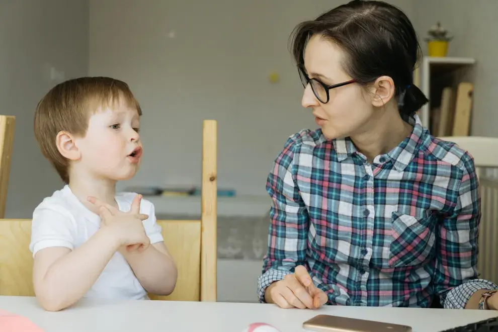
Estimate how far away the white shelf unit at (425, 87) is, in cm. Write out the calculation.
Edge pixels: (474, 58), (424, 127)
Actual span ≈ 39.9 cm
Span in the image = √((474 - 424)² + (127 - 58)²) = 85 px
Focal length ≈ 530 px
Distance from the camera = focal length × actual span / span in the image = 530 × 39.9 / 85 = 248.8 cm
